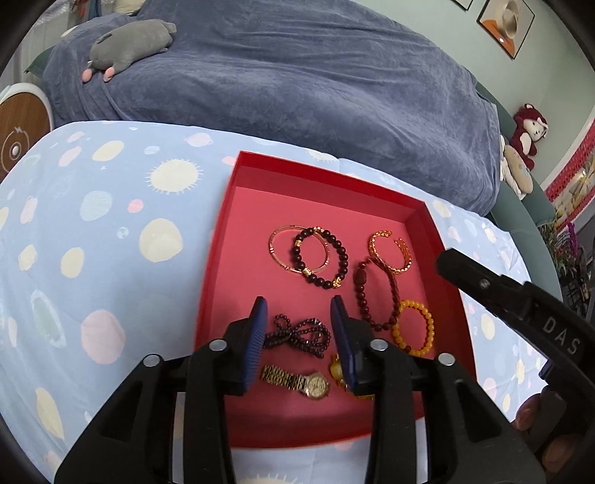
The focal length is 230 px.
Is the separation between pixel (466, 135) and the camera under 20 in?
no
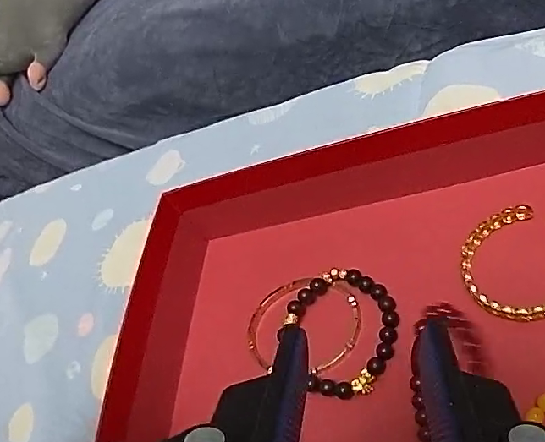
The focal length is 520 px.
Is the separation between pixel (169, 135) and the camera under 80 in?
yes
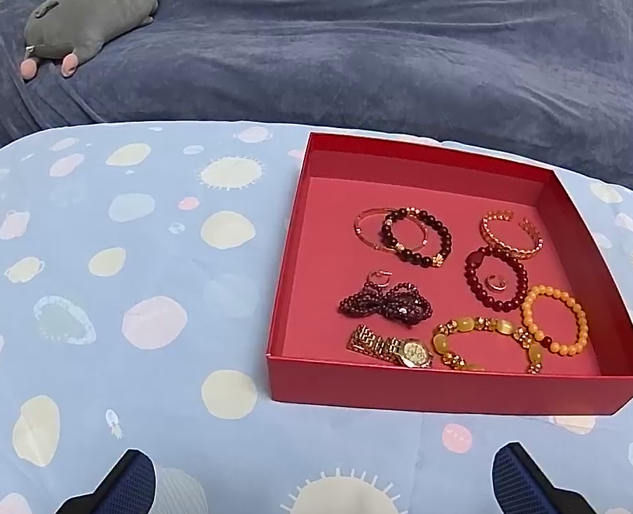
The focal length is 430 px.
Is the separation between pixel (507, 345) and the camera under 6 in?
no
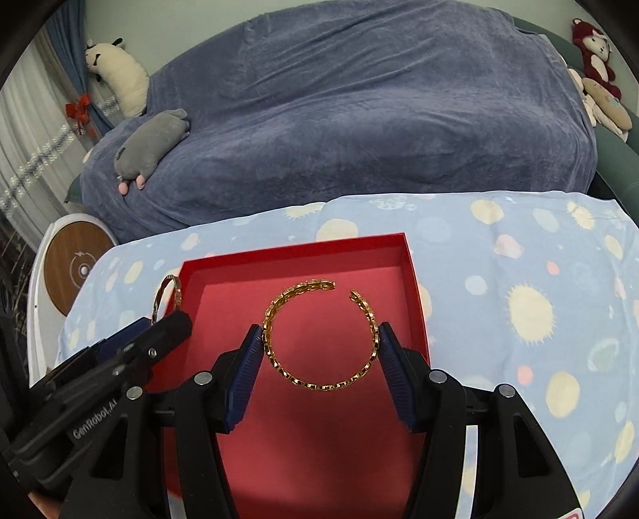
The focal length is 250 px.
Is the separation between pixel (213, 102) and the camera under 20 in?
no
